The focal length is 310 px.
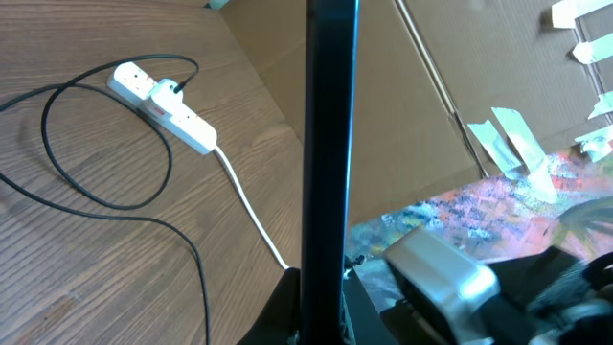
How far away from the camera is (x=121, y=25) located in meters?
0.571

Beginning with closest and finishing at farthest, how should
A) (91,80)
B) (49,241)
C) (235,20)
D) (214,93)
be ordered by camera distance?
(49,241)
(91,80)
(214,93)
(235,20)

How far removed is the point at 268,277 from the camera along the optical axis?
24.62 inches

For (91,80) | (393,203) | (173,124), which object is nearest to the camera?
(91,80)

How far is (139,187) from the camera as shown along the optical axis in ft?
1.544

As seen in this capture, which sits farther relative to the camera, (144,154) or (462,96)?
(462,96)

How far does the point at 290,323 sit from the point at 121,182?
472 millimetres

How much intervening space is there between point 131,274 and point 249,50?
2.377 feet

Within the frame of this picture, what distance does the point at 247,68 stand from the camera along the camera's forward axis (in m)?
0.912

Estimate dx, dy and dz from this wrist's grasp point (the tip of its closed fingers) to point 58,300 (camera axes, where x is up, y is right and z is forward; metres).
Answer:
(-0.106, -0.270, 0.241)

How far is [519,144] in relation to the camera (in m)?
0.851

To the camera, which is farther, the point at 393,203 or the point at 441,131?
the point at 393,203

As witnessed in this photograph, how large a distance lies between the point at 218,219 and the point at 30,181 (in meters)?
0.281

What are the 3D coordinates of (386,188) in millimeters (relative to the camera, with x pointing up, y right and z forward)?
(-49, 252, 993)

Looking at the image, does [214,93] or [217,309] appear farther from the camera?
[214,93]

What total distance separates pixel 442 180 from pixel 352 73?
0.971 m

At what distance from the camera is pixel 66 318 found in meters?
0.335

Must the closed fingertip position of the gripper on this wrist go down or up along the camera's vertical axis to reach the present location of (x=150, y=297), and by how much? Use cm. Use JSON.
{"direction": "down", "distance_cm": 13.5}

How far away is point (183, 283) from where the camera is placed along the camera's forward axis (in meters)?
0.466

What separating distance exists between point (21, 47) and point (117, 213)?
25.2cm

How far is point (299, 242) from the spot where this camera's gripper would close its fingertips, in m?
0.684

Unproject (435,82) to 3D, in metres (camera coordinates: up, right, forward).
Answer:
(0.244, 0.348, 0.843)

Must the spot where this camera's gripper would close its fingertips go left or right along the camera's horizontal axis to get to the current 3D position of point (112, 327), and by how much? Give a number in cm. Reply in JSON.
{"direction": "left", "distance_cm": 23.1}

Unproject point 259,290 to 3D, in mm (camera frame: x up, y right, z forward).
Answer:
(-223, -91, 588)

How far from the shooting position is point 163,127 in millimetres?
555

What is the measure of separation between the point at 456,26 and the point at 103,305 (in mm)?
912

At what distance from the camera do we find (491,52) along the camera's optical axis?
78.2 cm
